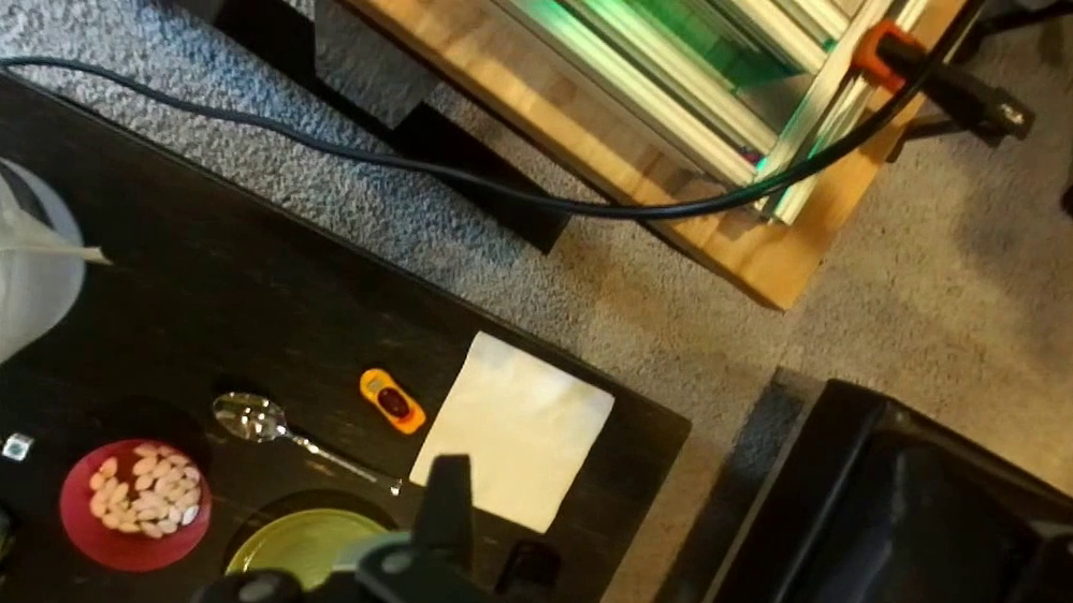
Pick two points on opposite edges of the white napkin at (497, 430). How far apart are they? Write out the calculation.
True size ≈ 16.1 cm
Opposite edges: (443, 404), (578, 470)
Size in pixels = √((578 - 443)² + (470 - 404)²) = 150 px
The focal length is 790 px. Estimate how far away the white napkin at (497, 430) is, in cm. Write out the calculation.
Distance from the camera = focal length · true size / size in pixels = 790 · 16.1 / 150 = 84.8 cm
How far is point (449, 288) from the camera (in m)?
1.209
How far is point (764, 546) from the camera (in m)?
1.203
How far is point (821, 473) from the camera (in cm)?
116.1
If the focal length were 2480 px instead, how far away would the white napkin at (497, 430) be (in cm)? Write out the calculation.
Distance from the camera = focal length · true size / size in pixels = 2480 · 16.1 / 150 = 266.2 cm
